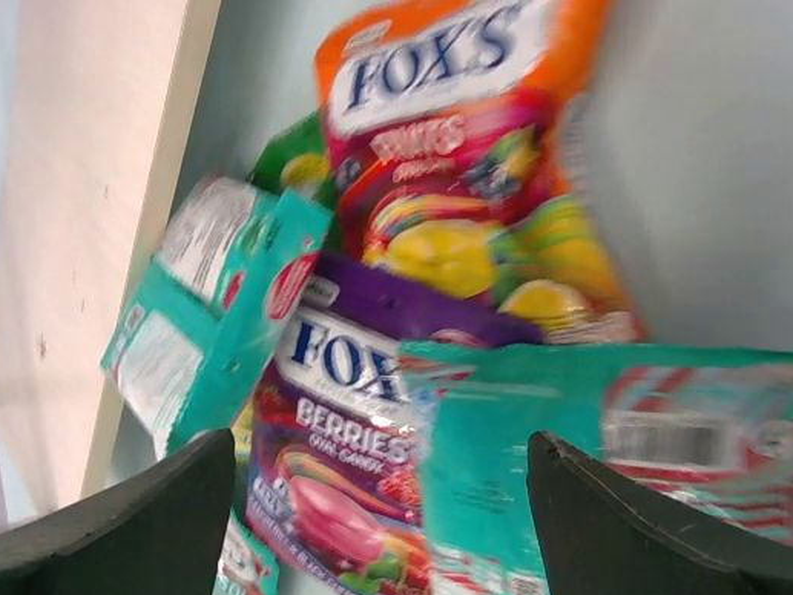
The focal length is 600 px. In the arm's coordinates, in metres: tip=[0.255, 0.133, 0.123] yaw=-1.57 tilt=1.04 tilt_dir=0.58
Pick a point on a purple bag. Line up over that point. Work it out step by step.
Purple bag: pixel (335, 506)
Where the gripper would land: (506, 413)
Offset right in the image ≈ -0.090 m
Offset up in the image ≈ -0.051 m
Image right, in the arm's axes = (cos(yaw), sin(yaw)) = (cos(-1.57), sin(-1.57)) = (0.001, -1.000)
Image up, in the arm's axes = (-sin(yaw), cos(yaw)) = (1.000, 0.001)
Move = offset right × image right + offset up × image up = -0.090 × (0.001, -1.000) + (-0.051) × (1.000, 0.001) = (-0.051, 0.090) m
Target = tip + move = (0.255, 0.133) + (-0.051, 0.090) = (0.204, 0.223) m
Distance to move = √((-0.051)² + 0.090²) = 0.103 m
Lined up to begin with (within 0.02 m)? 0.103 ≥ 0.02, so no
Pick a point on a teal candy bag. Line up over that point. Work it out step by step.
Teal candy bag: pixel (204, 318)
Where the gripper would land: (506, 413)
Offset right in the image ≈ -0.121 m
Offset up in the image ≈ 0.032 m
Image right, in the arm's axes = (cos(yaw), sin(yaw)) = (cos(-1.57), sin(-1.57)) = (0.001, -1.000)
Image up, in the arm's axes = (-sin(yaw), cos(yaw)) = (1.000, 0.001)
Move = offset right × image right + offset up × image up = -0.121 × (0.001, -1.000) + 0.032 × (1.000, 0.001) = (0.032, 0.121) m
Target = tip + move = (0.255, 0.133) + (0.032, 0.121) = (0.287, 0.254) m
Distance to move = √(0.032² + 0.121²) = 0.125 m
Lined up to begin with (within 0.02 m)? 0.125 ≥ 0.02, so no
